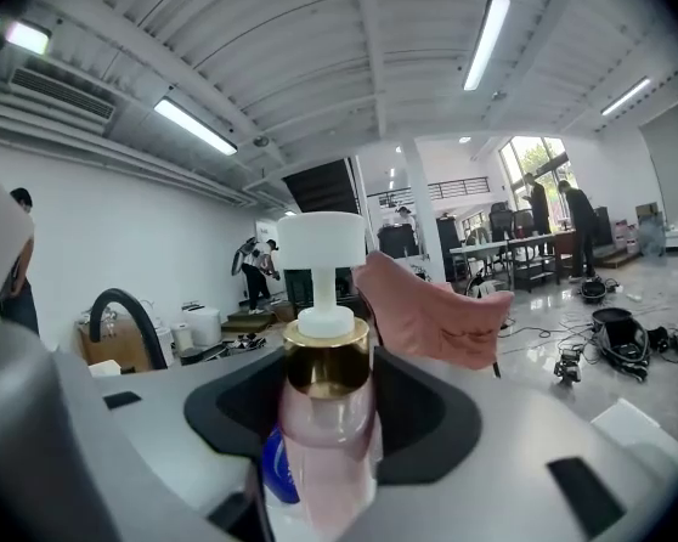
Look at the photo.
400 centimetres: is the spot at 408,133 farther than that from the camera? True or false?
false
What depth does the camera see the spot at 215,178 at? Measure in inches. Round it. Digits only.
119
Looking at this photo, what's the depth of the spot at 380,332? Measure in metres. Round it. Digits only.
0.94
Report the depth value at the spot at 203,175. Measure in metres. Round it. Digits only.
2.81
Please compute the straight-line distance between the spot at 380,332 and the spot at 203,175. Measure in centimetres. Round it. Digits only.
404
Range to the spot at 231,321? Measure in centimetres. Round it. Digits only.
313
